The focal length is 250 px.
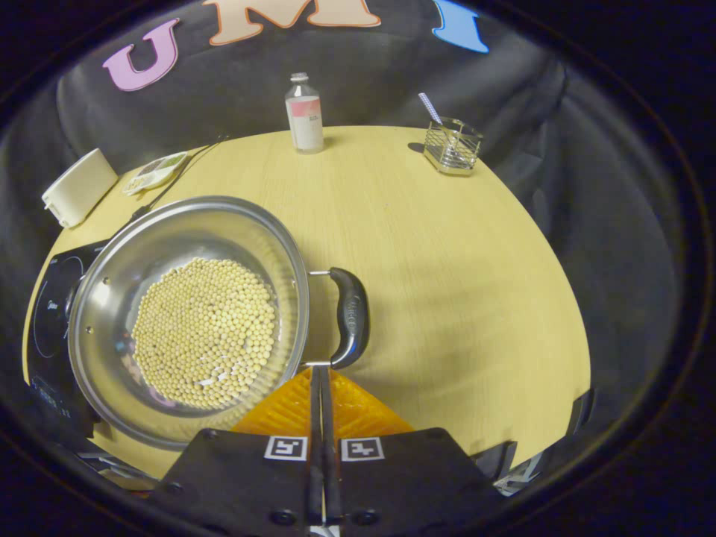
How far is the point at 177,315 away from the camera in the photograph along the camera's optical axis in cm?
21.3

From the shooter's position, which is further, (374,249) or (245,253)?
(374,249)

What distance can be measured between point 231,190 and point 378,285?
30.2 centimetres

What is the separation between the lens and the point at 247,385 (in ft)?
0.587

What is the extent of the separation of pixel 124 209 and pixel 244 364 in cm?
48.9

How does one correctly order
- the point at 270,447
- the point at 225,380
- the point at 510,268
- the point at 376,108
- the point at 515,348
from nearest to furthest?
the point at 270,447 < the point at 225,380 < the point at 515,348 < the point at 510,268 < the point at 376,108

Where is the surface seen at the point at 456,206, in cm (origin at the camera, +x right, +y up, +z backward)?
(15.4, 10.7, -33.7)

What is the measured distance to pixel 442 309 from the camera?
23.6 cm

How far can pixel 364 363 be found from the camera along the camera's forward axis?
0.201 meters

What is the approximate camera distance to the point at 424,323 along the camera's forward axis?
0.744 feet

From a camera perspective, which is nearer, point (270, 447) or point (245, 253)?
point (270, 447)

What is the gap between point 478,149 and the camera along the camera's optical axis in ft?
1.115

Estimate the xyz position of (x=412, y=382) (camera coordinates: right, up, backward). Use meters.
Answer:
(0.053, -0.115, -0.191)

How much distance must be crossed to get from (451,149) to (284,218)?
31.1 cm

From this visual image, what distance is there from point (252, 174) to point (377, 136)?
0.307 m

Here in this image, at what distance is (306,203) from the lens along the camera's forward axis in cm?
32.5

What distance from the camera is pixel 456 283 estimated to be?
0.840 ft
